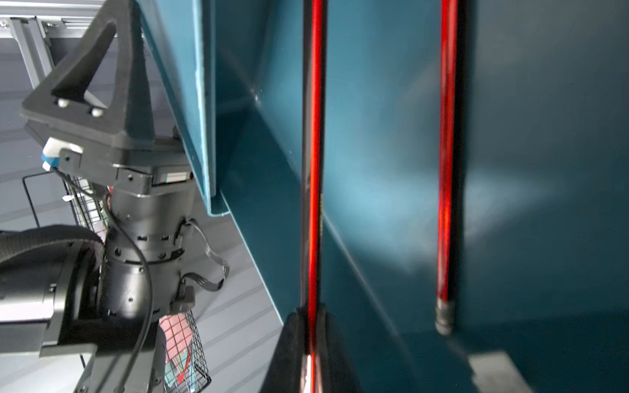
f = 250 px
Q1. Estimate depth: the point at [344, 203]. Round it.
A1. Approx. 16 cm.

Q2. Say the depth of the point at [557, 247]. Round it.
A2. Approx. 8 cm.

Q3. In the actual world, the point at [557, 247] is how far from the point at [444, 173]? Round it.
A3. Approx. 4 cm.

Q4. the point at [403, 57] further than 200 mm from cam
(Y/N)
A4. N.

